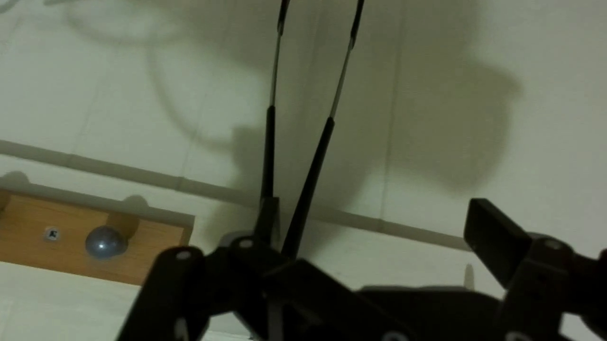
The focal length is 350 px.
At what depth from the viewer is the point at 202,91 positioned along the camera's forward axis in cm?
30.4

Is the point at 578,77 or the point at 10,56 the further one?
the point at 578,77

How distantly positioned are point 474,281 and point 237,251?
233 mm

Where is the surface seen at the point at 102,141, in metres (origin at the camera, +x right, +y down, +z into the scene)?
(-0.162, -0.024, 0.277)

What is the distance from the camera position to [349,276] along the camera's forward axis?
0.850ft

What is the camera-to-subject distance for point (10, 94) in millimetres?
276

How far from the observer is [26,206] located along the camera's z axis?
0.219 meters

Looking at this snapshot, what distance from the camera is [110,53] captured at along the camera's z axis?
300mm

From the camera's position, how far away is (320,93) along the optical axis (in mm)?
323

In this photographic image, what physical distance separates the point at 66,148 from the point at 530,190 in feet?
1.324

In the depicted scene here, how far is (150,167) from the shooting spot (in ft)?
0.908

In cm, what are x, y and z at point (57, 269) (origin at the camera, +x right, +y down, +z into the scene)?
(-15.2, 6.0, 21.3)

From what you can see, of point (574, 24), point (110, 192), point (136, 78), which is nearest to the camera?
point (110, 192)

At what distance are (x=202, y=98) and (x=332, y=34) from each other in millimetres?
144

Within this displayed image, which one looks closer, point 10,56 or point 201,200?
point 201,200

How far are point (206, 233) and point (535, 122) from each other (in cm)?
33.3

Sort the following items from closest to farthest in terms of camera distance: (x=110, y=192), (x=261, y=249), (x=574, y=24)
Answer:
1. (x=261, y=249)
2. (x=110, y=192)
3. (x=574, y=24)

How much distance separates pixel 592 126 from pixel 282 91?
31.9cm

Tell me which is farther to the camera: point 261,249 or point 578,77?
point 578,77

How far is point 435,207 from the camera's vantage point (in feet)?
1.012

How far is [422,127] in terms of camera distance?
1.085 ft

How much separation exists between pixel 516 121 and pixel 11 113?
1.464ft

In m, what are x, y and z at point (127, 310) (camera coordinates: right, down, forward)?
(-0.116, 0.091, 0.226)
